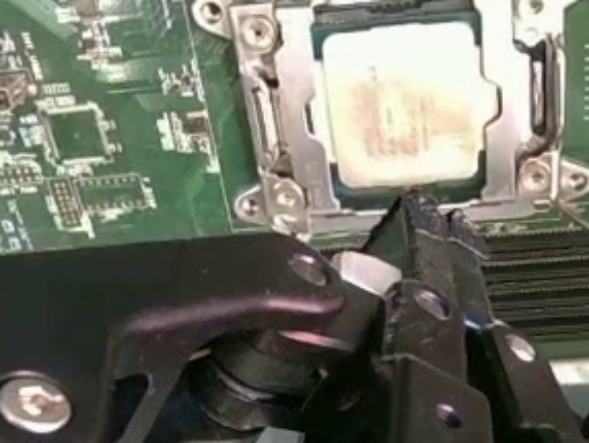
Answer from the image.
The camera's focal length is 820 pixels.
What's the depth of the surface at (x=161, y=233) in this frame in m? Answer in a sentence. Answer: It's about 0.251 m away.
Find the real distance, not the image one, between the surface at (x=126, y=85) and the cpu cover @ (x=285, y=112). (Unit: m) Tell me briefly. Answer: Close to 0.045 m.
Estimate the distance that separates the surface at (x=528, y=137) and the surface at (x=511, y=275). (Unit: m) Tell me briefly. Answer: roughly 0.045 m
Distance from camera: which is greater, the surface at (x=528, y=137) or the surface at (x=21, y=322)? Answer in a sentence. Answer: The surface at (x=528, y=137) is the farther one.
